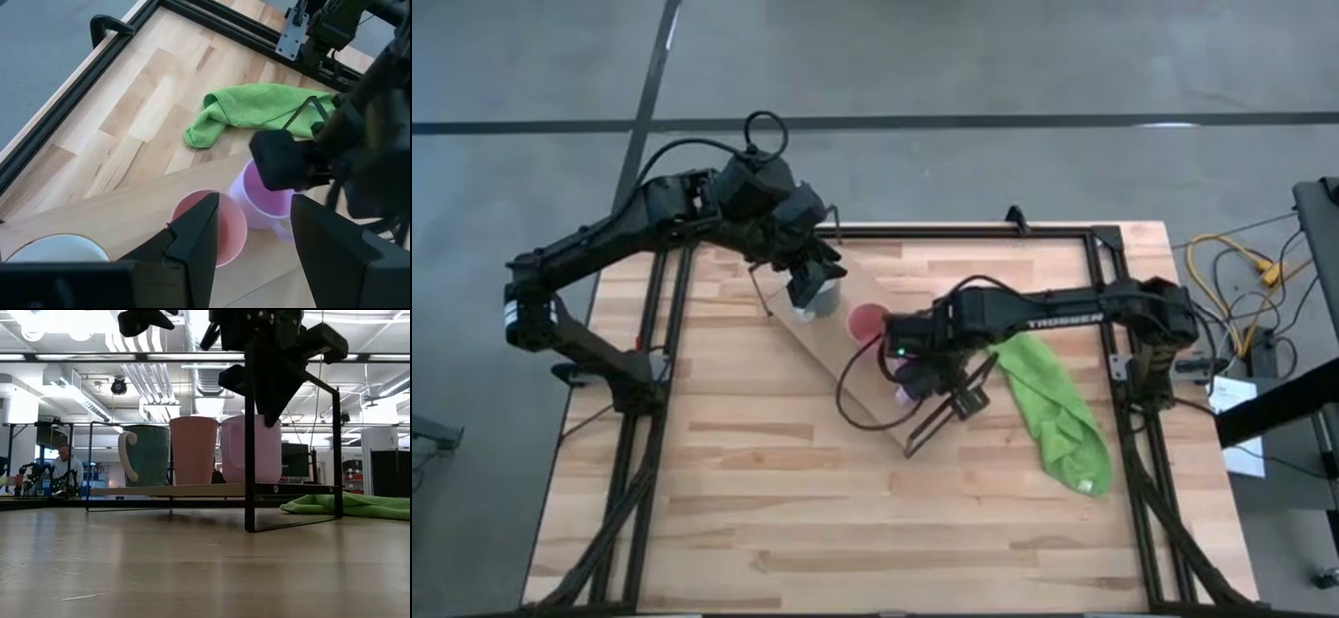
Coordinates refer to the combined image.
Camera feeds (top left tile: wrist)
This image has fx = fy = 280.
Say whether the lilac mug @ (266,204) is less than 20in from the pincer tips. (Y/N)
Y
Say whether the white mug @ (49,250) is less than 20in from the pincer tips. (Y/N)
Y
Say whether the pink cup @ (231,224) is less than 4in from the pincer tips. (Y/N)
N
